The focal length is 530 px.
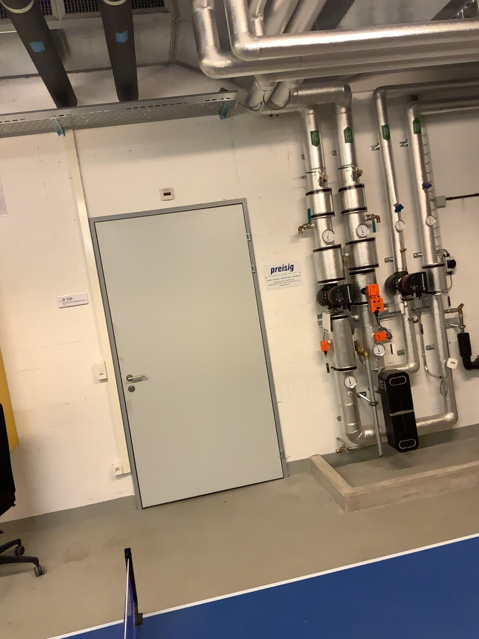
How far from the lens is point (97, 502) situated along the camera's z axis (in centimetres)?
409

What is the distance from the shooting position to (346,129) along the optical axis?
4.23 metres

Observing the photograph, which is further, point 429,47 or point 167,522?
point 167,522

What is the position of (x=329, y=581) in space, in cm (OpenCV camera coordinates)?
(25, 75, 147)

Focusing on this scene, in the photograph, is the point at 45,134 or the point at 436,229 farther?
the point at 436,229

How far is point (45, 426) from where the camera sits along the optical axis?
3953 mm

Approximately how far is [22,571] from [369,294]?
3028 mm

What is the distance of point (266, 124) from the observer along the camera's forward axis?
4.15 metres

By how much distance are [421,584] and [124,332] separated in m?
2.99

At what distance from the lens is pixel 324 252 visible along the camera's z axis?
13.2 feet

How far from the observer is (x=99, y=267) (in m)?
3.96

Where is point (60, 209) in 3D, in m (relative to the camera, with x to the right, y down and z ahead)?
(-1.32, -0.76, 3.92)

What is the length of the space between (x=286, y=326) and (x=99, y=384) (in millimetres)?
1510

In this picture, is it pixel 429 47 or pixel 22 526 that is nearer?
pixel 429 47

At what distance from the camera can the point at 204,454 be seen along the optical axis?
4152 mm

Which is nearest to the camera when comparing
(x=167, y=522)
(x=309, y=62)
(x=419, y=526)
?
(x=309, y=62)

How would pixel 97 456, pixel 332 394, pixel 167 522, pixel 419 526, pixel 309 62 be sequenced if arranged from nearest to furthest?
1. pixel 309 62
2. pixel 419 526
3. pixel 167 522
4. pixel 97 456
5. pixel 332 394

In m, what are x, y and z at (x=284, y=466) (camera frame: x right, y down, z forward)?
(0.37, 1.24, 4.27)

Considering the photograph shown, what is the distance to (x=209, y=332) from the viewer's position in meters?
4.12

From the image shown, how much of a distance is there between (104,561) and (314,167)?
125 inches

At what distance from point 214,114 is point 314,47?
131cm

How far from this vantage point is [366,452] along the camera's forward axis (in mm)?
4316

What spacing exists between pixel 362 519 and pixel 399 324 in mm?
1642
